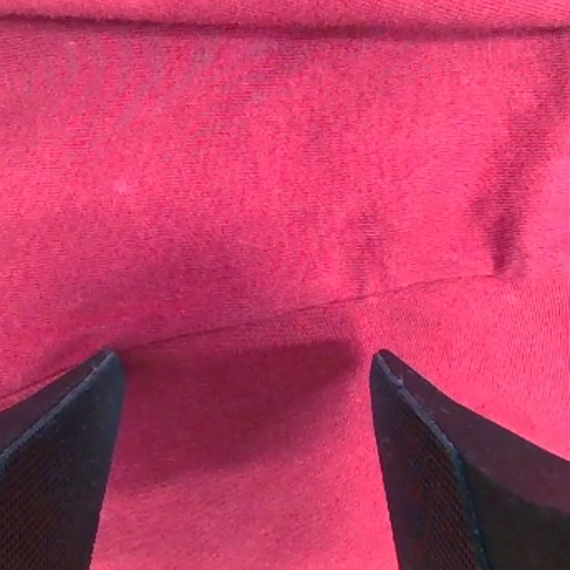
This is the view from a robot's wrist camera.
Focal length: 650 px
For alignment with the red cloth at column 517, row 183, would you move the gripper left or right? right
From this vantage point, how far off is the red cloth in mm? 159 millimeters
